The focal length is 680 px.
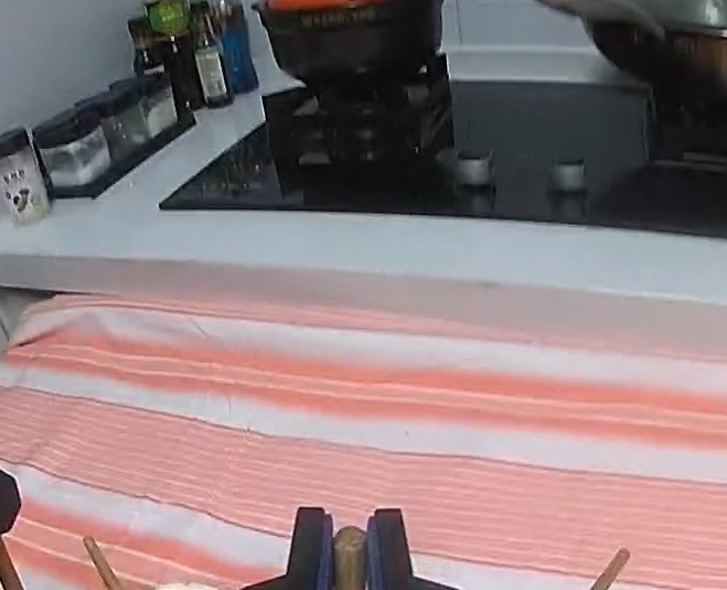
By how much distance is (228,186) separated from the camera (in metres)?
0.71

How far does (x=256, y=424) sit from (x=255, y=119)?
22.90 inches

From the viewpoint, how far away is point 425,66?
0.78 meters

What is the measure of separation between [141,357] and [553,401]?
34.6 cm

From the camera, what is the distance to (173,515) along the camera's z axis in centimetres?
41.8

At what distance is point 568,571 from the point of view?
342mm

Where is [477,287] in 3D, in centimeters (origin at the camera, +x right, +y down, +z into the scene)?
(8.6, -0.6, 51.0)

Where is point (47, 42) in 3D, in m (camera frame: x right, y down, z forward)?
(-0.426, -0.353, 0.813)

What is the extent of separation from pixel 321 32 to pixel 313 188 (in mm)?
176

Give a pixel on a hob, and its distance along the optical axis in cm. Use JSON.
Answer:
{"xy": [523, 170], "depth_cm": 66.2}

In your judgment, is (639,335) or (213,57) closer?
(639,335)

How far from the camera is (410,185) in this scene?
2.153 ft

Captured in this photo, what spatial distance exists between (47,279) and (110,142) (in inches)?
8.98

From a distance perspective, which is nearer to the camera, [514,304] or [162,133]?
[514,304]

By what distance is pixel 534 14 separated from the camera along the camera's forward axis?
3.034 ft

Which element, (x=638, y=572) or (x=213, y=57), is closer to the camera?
(x=638, y=572)

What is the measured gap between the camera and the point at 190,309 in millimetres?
589

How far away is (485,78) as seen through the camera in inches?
37.44
